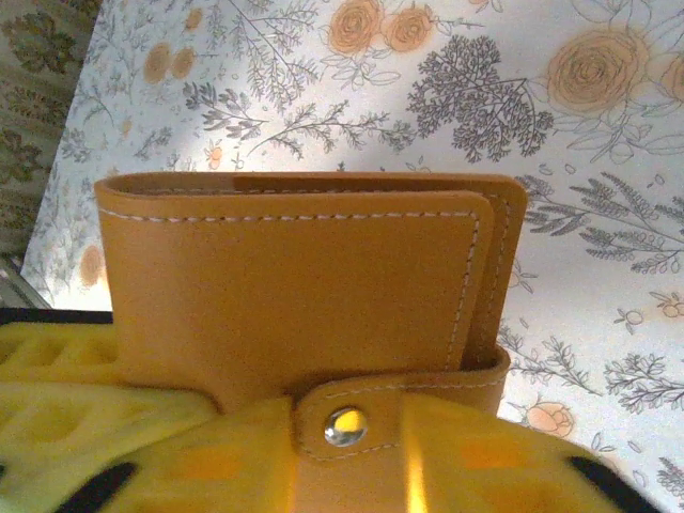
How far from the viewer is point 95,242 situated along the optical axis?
0.404 m

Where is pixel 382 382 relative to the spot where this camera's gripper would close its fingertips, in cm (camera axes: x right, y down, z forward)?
(0.6, -1.0, -0.7)

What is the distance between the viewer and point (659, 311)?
169mm

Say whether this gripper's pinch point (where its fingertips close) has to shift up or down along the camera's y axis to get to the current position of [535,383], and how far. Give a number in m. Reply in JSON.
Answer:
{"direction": "down", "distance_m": 0.023}

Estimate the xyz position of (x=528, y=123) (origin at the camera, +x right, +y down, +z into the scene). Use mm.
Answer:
(90, -65, 204)

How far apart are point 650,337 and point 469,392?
12.7 cm

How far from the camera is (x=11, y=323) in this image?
10.6 centimetres

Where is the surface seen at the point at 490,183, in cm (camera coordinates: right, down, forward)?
(2.8, -1.4, 8.1)

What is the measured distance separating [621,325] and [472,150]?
0.107 m

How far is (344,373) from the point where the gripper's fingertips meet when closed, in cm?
1.3

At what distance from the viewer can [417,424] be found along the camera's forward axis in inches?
2.99

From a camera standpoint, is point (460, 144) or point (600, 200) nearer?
point (600, 200)

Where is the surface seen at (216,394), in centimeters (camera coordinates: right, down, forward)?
(-2.7, 2.9, 8.6)

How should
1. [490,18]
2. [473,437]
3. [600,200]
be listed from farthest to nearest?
[490,18] → [600,200] → [473,437]

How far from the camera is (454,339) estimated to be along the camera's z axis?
0.087 metres

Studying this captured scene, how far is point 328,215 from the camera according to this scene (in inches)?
2.86

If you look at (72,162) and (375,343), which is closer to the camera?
(375,343)

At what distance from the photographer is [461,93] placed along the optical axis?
22.4cm

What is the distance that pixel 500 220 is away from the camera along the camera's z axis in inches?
3.28

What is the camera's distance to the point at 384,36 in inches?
9.99

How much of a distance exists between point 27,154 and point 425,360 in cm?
60.7

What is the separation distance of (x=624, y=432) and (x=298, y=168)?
22.5cm

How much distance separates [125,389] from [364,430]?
5.2 cm

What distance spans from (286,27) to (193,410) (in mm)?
291

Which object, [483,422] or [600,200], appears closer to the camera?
[483,422]

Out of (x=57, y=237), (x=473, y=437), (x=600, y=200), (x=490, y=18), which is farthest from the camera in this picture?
(x=57, y=237)

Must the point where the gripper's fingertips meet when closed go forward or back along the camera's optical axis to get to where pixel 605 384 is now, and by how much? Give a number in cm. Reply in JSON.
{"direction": "forward", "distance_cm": 8.3}
